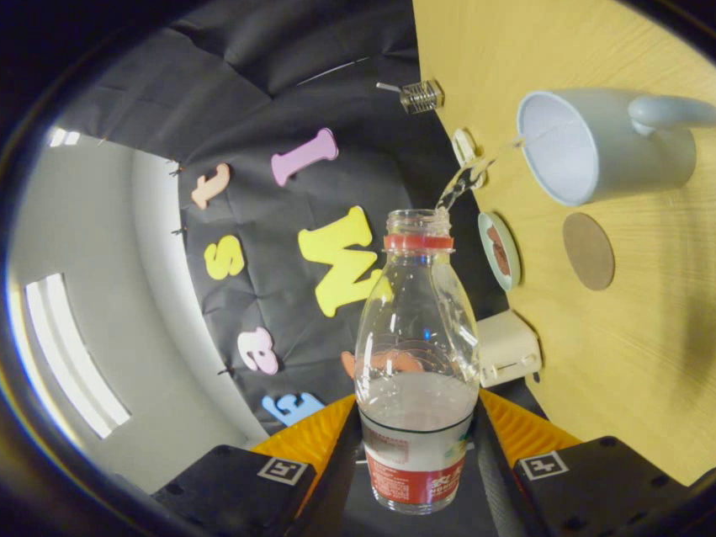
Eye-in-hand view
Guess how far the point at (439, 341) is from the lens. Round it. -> about 4 inches
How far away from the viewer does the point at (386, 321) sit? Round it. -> about 4 inches
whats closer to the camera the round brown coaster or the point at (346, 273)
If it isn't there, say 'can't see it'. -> the round brown coaster
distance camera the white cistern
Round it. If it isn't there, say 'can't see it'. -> can't see it
